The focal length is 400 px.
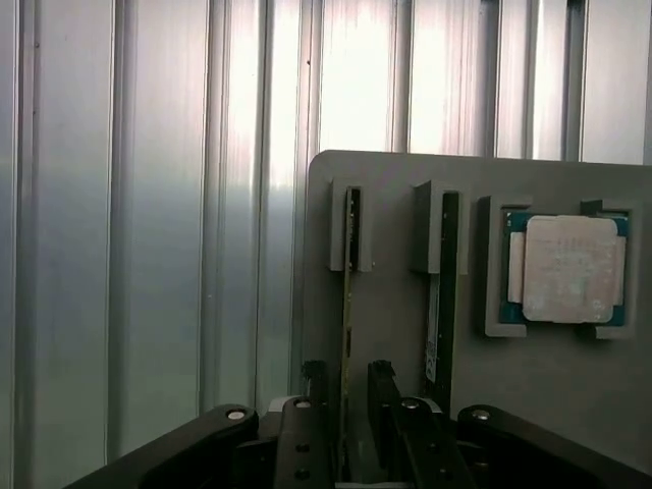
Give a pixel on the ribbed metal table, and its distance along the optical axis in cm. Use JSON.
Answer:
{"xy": [154, 255], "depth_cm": 17.1}

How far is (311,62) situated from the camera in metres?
0.17

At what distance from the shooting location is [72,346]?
0.554 ft

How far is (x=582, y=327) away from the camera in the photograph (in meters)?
0.17

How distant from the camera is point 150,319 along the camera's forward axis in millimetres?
171

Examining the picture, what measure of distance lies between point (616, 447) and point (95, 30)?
0.29 m

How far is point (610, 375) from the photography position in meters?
0.18

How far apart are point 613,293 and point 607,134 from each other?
7.3 cm

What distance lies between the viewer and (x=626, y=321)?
164 mm

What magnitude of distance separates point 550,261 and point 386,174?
75 mm

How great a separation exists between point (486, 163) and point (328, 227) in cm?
7.4

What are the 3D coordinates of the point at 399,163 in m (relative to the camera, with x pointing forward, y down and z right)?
(0.171, -0.037, 0.032)

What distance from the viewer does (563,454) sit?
0.08 metres

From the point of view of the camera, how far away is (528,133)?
18.0 centimetres

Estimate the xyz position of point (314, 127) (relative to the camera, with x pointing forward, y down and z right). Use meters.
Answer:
(0.175, -0.053, -0.005)

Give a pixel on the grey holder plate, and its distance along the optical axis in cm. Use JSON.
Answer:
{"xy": [392, 305], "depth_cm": 17.0}

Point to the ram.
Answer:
[349, 285]
